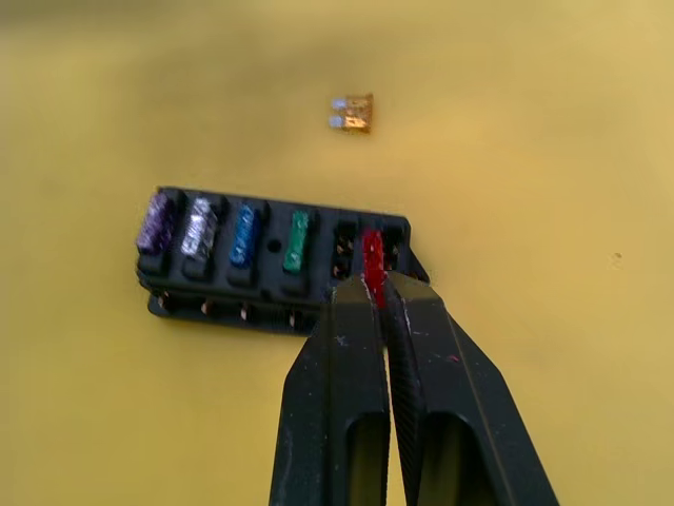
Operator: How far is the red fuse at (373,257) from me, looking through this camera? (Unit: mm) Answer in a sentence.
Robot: The red fuse at (373,257) appears at a camera distance of 112 mm.
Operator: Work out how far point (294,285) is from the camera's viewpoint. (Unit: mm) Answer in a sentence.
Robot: Point (294,285) appears at a camera distance of 133 mm.
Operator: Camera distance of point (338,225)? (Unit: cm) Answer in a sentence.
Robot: From where the picture was taken, point (338,225) is about 14.1 cm away.
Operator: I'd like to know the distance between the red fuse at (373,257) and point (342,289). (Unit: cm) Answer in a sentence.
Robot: From the red fuse at (373,257) to point (342,289) it is 2.8 cm.
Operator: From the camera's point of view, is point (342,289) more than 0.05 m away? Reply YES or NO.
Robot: YES
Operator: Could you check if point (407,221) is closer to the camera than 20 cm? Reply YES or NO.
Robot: YES
